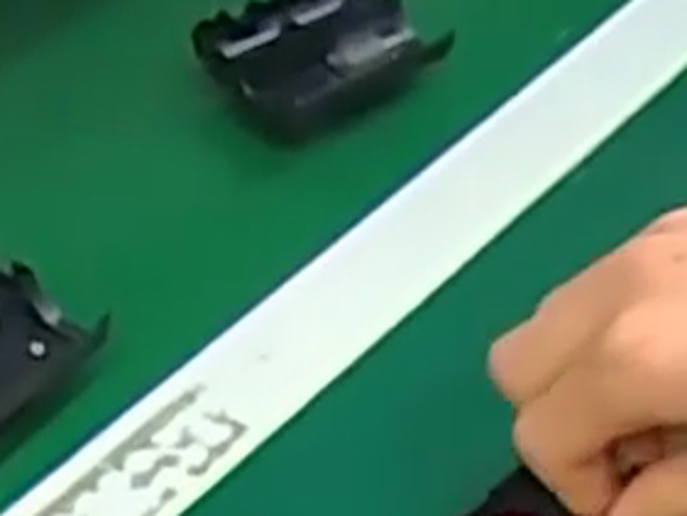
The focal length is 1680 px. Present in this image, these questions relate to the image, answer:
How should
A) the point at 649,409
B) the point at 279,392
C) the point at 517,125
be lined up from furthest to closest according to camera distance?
the point at 517,125 > the point at 279,392 > the point at 649,409

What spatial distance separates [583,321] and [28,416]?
18.0 centimetres

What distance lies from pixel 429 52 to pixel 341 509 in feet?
0.71

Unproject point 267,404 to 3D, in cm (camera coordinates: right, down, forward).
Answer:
(-2.4, 4.6, 53.1)

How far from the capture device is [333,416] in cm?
52.0

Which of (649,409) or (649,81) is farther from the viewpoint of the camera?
(649,81)

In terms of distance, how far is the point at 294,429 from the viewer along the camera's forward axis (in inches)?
20.30

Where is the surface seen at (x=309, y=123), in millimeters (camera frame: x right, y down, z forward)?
(-13, -50, 624)

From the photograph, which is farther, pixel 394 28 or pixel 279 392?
pixel 394 28

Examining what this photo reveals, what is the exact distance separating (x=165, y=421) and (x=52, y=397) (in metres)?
0.04

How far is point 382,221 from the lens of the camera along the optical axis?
23.42 inches

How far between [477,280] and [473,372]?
43mm

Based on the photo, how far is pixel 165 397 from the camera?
0.53m

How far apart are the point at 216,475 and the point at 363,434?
0.05 metres

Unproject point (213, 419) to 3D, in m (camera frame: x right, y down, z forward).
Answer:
(-0.040, 0.050, 0.518)

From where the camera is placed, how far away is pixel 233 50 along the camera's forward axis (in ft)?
2.12

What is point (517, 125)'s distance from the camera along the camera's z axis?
0.63 meters

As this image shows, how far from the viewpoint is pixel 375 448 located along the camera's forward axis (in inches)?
20.10

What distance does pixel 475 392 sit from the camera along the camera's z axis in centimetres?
53.0

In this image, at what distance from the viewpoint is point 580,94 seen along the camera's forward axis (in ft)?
2.12

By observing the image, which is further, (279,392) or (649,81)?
(649,81)

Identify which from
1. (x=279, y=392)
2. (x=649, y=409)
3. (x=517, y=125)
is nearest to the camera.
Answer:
(x=649, y=409)

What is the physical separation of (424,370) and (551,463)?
10.1 centimetres
